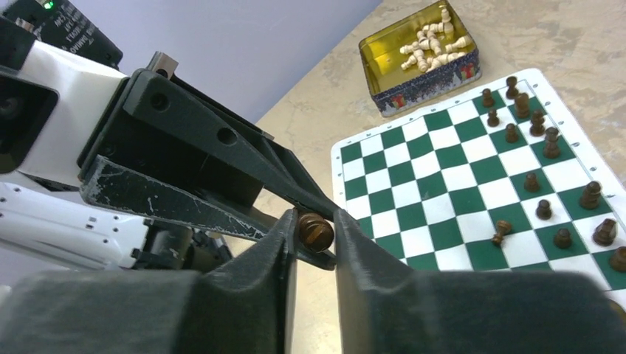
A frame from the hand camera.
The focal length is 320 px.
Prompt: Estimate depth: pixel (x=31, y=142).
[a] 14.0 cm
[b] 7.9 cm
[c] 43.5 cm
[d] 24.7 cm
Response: a

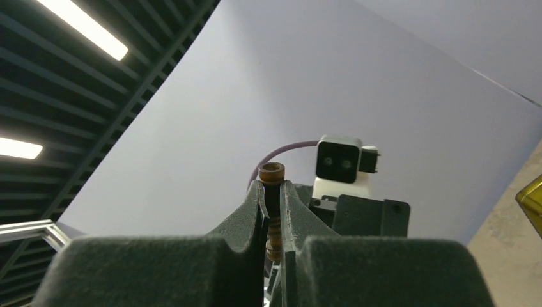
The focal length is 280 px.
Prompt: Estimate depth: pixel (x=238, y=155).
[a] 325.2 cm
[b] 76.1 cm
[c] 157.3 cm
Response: b

